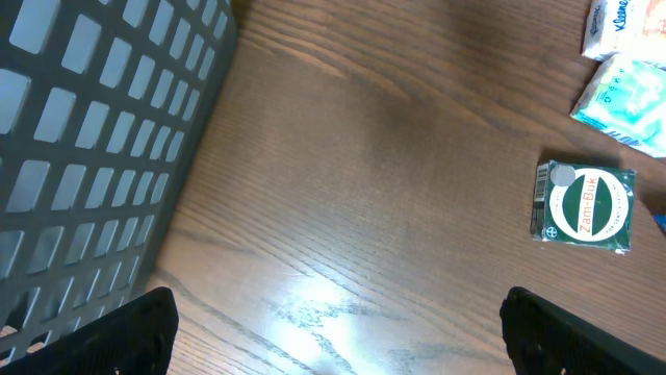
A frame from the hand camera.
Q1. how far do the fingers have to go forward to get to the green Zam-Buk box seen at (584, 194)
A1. Something like 0.158 m.

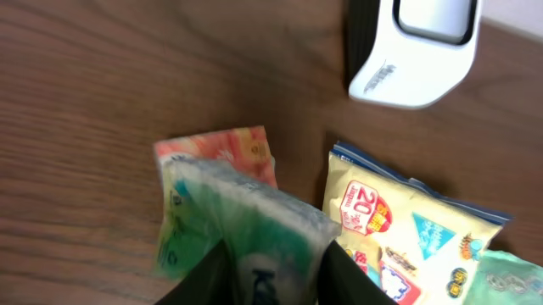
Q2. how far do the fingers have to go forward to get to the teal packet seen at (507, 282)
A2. Something like 0.067 m.

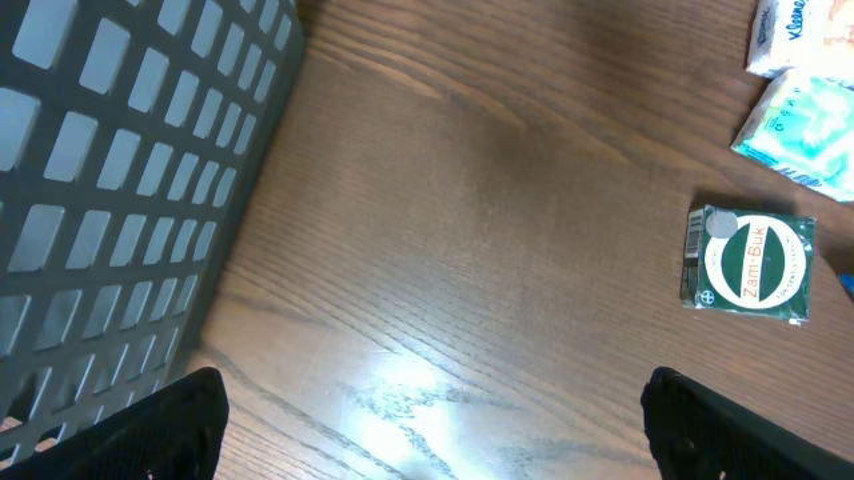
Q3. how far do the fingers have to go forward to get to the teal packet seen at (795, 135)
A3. Something like 0.184 m.

